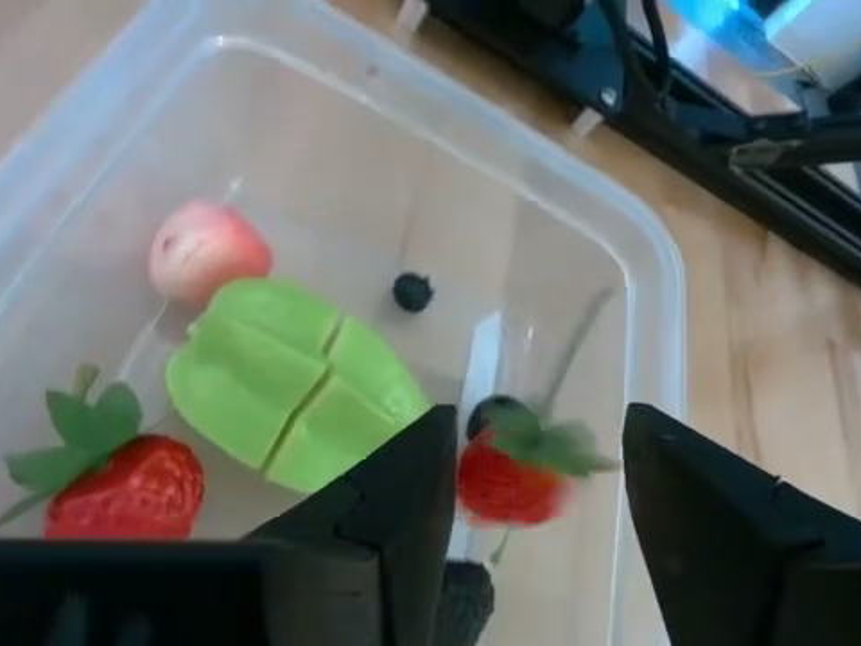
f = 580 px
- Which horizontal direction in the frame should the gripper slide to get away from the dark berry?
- right
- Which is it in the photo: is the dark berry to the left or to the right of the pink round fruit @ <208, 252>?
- right
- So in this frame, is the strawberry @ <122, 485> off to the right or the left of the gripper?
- left
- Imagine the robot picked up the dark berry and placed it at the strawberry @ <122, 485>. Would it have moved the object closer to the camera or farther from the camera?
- closer
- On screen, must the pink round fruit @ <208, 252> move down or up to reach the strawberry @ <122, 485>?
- down
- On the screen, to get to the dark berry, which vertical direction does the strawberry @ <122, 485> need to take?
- up
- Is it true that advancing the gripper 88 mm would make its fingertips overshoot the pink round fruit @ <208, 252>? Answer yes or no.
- yes
